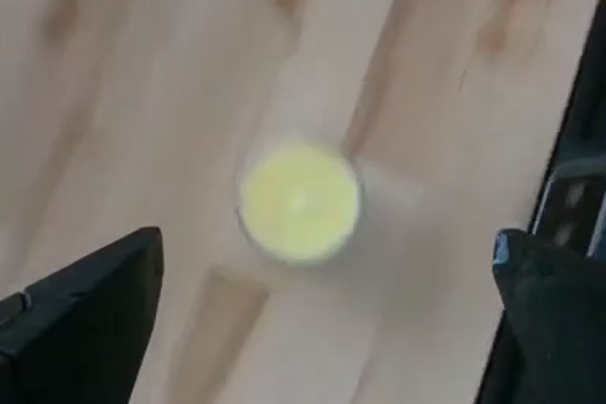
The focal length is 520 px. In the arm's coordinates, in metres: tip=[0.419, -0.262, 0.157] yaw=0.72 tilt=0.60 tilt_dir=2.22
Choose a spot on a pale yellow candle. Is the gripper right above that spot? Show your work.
Pale yellow candle: at (299, 205)
Where the gripper would land: (290, 280)
Gap right in the picture ≈ 0.002 m
Gap up in the picture ≈ 0.028 m
Picture right, in the arm's axes = (cos(yaw), sin(yaw)) = (cos(0.72), sin(0.72)) = (0.752, 0.659)
Picture up, in the arm's axes = (-sin(yaw), cos(yaw)) = (-0.659, 0.752)
Move = gap right * picture right + gap up * picture up = 0.002 * (0.752, 0.659) + 0.028 * (-0.659, 0.752) = (-0.017, 0.022) m
New position = tip + move = (0.419, -0.262) + (-0.017, 0.022) = (0.402, -0.240) m
Distance to move = sqrt((-0.017)^2 + 0.022^2) = 0.028 m
Lined up (within 0.02 m)? 0.028 >= 0.02, so no
